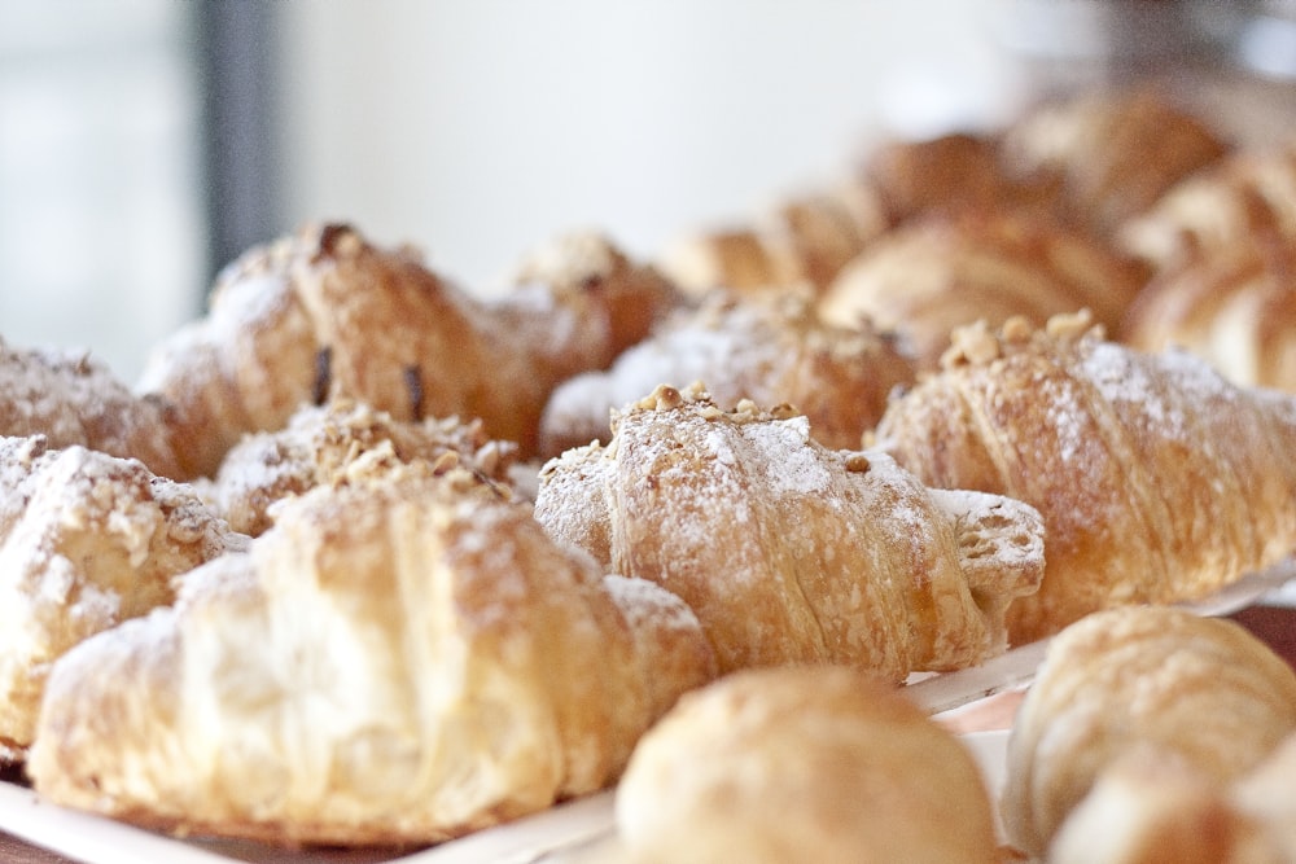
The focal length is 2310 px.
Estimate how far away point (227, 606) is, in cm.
45.2
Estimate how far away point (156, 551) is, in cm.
51.0
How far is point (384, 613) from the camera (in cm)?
44.2
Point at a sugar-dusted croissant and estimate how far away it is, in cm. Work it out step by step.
Position in the image: (370, 675)
Endpoints: (38, 732), (696, 623)
Apparent size = √((696 − 38)² + (732 − 623)²) = 667 px
Real size ≈ 13.0 cm
Depth = focal length × real size ÷ apparent size = 2310 × 13.0 ÷ 667 = 45.0 cm
